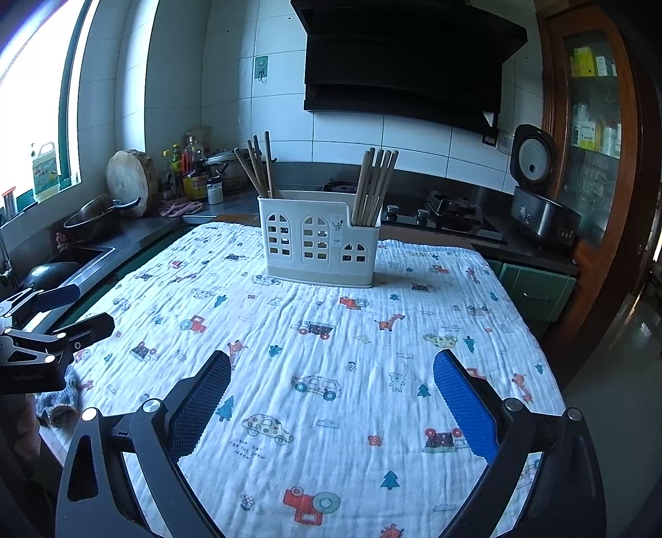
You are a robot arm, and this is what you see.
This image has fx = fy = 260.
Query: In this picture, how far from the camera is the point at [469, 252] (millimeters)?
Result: 579mm
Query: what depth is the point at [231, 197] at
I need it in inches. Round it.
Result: 39in
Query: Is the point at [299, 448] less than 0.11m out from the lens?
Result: no
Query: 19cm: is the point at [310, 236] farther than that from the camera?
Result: yes
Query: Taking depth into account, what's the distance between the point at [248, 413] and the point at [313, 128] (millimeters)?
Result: 1208mm
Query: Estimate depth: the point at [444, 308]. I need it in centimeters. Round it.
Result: 39cm
